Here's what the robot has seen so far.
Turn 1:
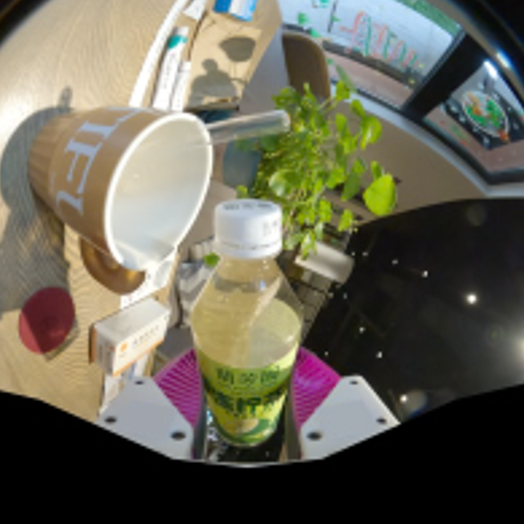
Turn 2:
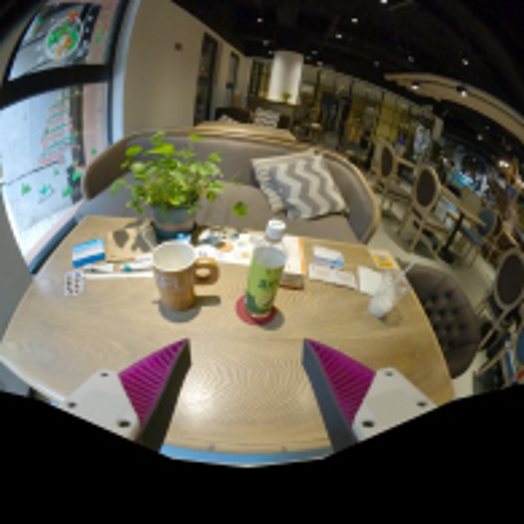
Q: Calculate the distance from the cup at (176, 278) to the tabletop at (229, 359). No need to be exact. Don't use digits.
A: one hundred eighty-one millimetres
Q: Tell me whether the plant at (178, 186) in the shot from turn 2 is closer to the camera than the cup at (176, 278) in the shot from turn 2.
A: no
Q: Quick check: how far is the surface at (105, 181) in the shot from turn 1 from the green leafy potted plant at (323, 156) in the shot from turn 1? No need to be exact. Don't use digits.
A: two hundred seventy-eight millimetres
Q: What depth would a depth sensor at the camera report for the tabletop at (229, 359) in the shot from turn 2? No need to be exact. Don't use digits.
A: four hundred fifteen millimetres
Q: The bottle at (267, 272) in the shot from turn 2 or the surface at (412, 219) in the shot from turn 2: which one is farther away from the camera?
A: the surface at (412, 219) in the shot from turn 2
